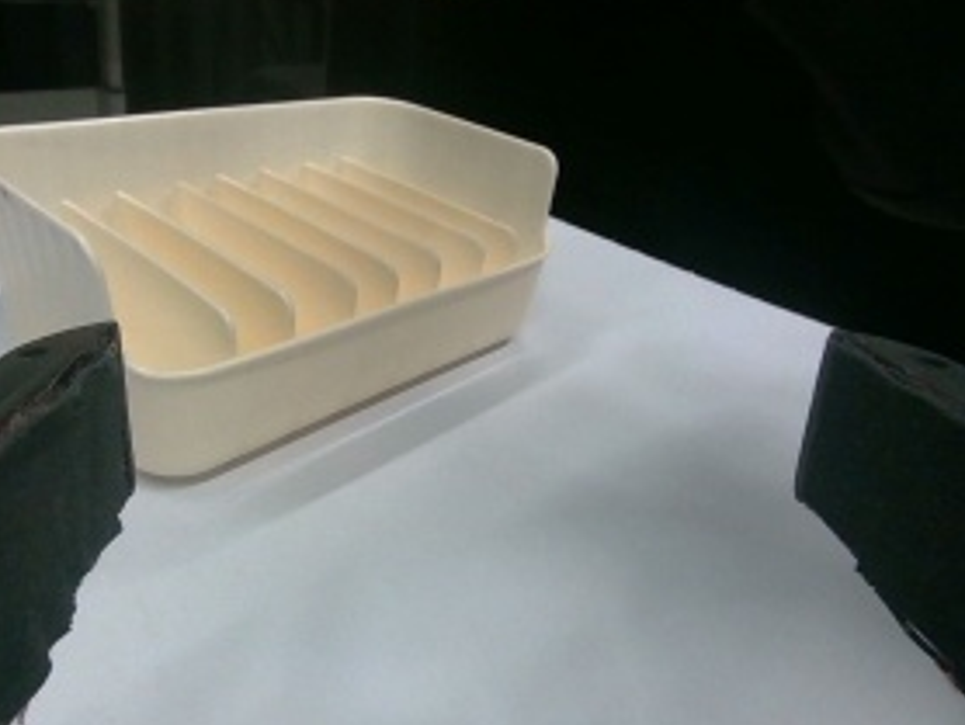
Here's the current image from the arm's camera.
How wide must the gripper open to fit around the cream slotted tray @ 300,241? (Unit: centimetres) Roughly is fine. 23 centimetres
